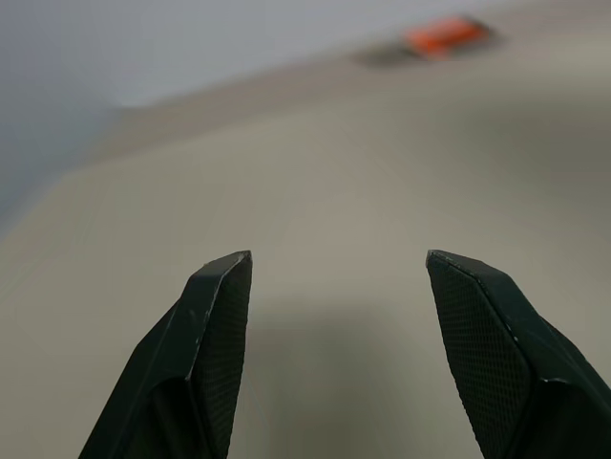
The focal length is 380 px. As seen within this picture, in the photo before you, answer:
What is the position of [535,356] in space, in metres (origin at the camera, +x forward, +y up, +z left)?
(0.060, -0.020, -0.037)

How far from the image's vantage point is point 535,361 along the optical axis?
5.9cm

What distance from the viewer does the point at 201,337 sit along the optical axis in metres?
0.06

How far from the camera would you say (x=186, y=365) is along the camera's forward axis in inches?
2.32

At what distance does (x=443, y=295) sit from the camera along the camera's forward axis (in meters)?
0.09

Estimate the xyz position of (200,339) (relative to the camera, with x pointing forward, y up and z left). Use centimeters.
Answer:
(6.3, -1.8, 1.7)

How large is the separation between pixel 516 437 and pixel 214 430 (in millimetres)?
51

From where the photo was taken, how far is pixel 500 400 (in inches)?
2.60

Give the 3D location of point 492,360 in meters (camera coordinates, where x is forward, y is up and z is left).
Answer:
(0.068, -0.024, -0.034)

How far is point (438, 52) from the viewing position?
0.44 meters

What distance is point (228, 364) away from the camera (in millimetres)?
74

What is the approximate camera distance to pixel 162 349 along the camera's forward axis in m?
0.06

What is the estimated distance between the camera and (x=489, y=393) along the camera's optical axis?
0.07m
